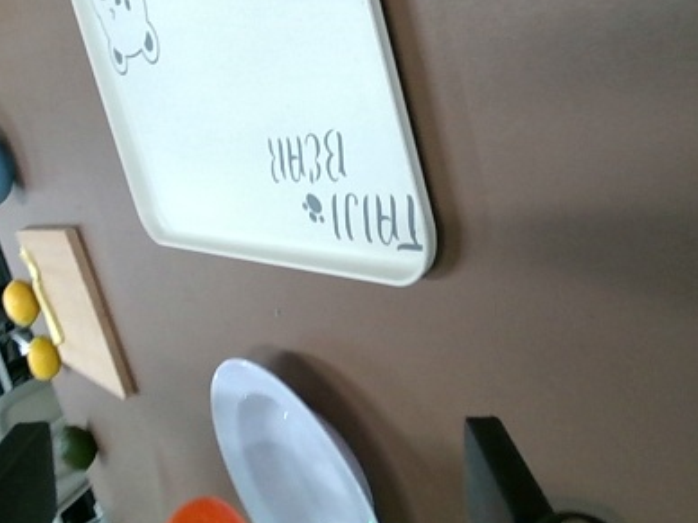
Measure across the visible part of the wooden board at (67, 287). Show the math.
Actual size ≈ 24.5 cm
Opposite edges: (46, 228), (104, 387)
Size in pixels = √((104 − 46)² + (387 − 228)²) = 169 px
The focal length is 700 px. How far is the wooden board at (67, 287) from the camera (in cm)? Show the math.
Distance from the camera = focal length × actual size / size in pixels = 700 × 24.5 / 169 = 101.5 cm
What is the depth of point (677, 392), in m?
0.270
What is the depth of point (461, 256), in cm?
34.4
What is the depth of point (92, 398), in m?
1.173
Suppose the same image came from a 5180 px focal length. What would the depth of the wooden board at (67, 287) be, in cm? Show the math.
Distance from the camera = focal length × actual size / size in pixels = 5180 × 24.5 / 169 = 750.9 cm
